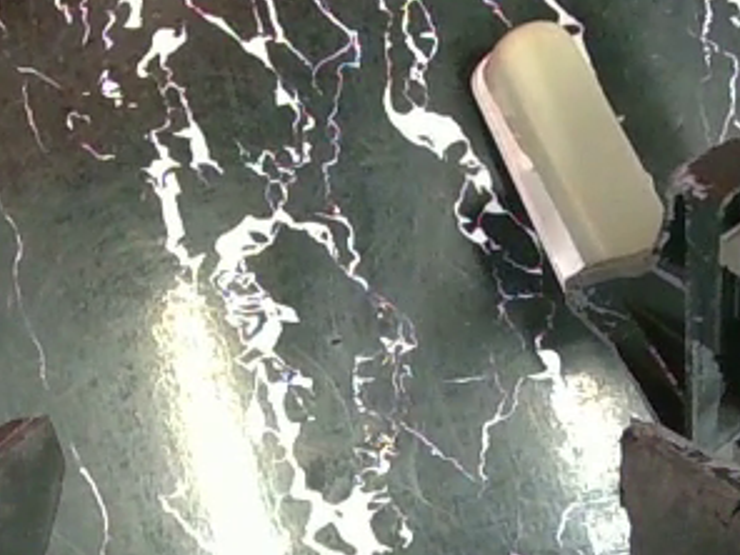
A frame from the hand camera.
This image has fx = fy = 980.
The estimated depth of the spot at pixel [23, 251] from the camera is 363 millimeters.
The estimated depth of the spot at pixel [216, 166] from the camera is 364 millimeters.
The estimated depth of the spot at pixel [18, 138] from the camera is 362 millimeters.
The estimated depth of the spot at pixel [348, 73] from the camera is 365 millimeters.
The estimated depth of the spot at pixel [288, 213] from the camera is 366 millimeters.
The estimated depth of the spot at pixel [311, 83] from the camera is 365 millimeters.
